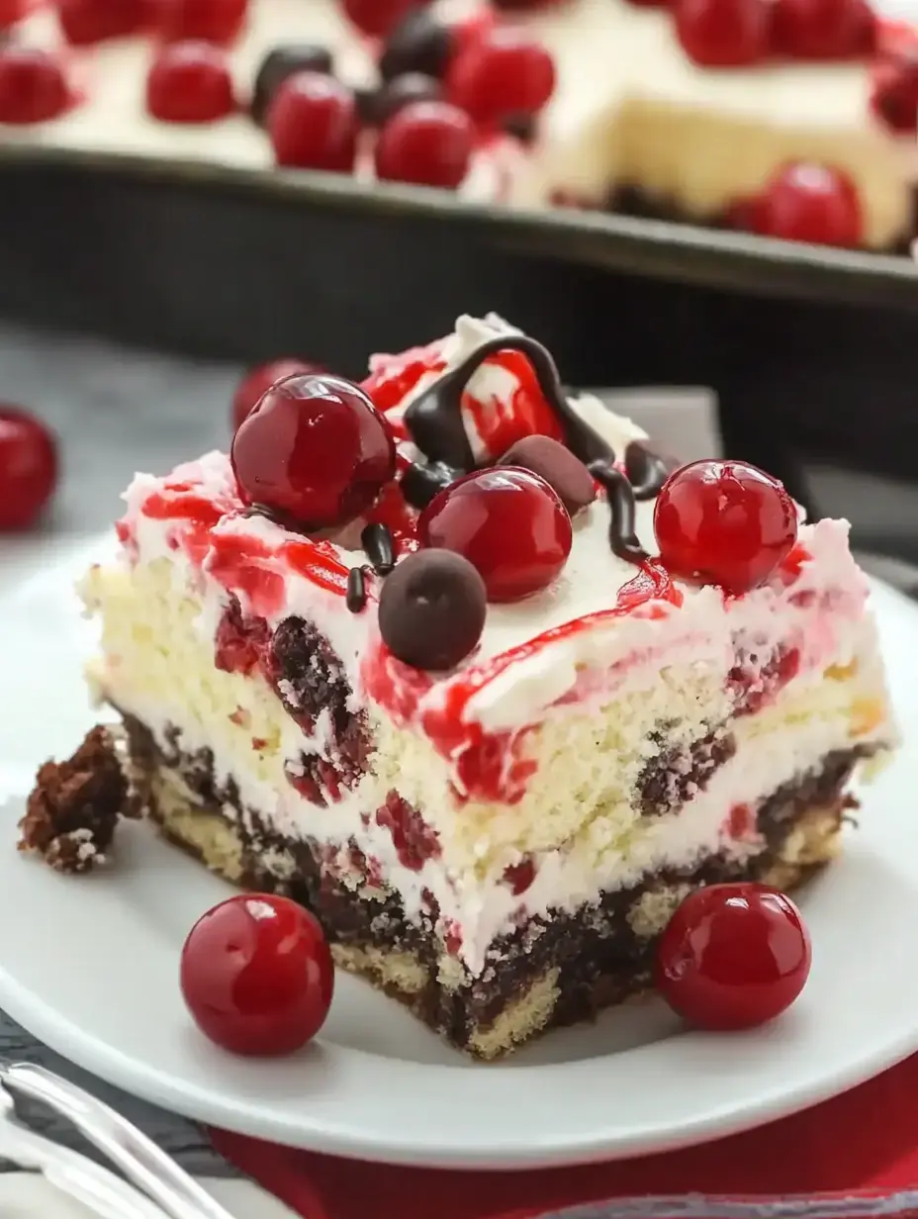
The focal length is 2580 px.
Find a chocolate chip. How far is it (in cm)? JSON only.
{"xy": [433, 609], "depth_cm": 29.7}
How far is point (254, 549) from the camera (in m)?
0.323
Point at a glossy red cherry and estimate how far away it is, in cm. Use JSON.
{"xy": [314, 452], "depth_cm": 31.6}
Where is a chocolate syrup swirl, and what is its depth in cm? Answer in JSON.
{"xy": [577, 434], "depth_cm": 34.0}
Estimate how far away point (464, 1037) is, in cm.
31.6
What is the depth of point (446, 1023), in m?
0.319
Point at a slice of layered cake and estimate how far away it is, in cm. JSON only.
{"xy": [484, 678], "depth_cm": 29.8}
